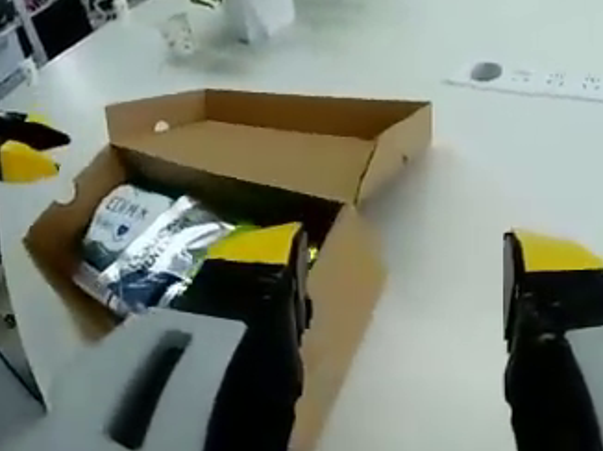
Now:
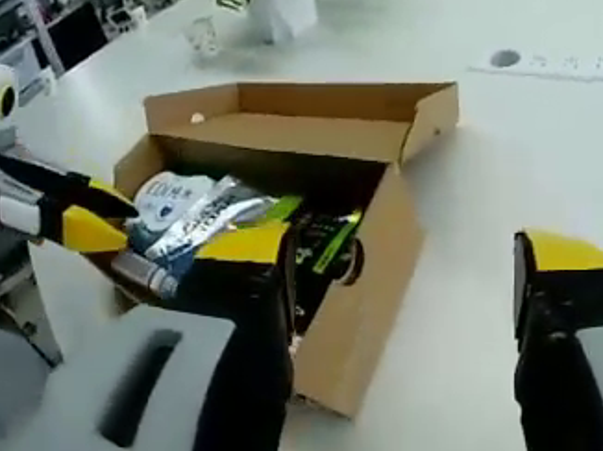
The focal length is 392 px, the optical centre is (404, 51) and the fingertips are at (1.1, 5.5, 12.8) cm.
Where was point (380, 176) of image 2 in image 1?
[336, 213]
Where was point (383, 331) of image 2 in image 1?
[342, 371]
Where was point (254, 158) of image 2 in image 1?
[209, 179]
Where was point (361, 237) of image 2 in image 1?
[310, 285]
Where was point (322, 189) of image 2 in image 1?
[280, 216]
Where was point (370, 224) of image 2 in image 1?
[321, 270]
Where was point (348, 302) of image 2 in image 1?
[314, 338]
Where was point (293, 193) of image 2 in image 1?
[249, 220]
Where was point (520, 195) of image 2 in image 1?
[494, 226]
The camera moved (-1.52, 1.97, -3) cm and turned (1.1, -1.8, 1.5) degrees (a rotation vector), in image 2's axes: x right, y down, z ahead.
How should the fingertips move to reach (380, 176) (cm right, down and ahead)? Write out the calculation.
Same point in image 1: (336, 213)
Lens distortion: too large to triangulate
Depth by eye ≈ 24.9 cm
Right of the camera ≈ -1.6 cm
Down from the camera ≈ 8.2 cm
From the fingertips = (right, down, depth) − fingertips = (-1.6, 8.2, 24.9) − (1.1, 5.5, 12.8) = (-2.7, 2.7, 12.1) cm
Is that point where the fingertips would close? no
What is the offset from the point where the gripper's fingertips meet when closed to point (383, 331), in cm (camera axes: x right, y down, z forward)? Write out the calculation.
Same point in image 1: (342, 371)
Lens distortion: too large to triangulate
Depth by eye ≈ 20.0 cm
Right of the camera ≈ -1.3 cm
Down from the camera ≈ 17.6 cm
From the fingertips = (right, down, depth) − fingertips = (-1.3, 17.6, 20.0) − (1.1, 5.5, 12.8) = (-2.4, 12.1, 7.2) cm
Is that point where the fingertips would close? no
